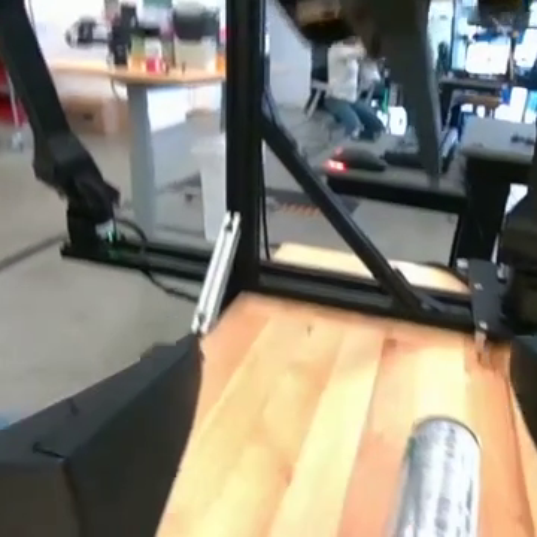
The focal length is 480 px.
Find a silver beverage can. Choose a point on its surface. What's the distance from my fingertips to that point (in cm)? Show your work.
Where the fingertips would meet: pixel (362, 351), depth ≈ 10.9 cm
Silver beverage can: pixel (440, 484), depth ≈ 30.9 cm
Forward = object depth - fingertip depth = 30.9 - 10.9 = 20.0 cm
Right of the fingertips ≈ 7.0 cm
Down from the fingertips ≈ 12.0 cm
Straight-line distance = √(forward² + right² + down²) = √(20.0² + 7.0² + 12.0²) = 24.4 cm
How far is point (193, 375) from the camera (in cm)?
9.9
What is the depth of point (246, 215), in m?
0.59
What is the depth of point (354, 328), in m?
0.58
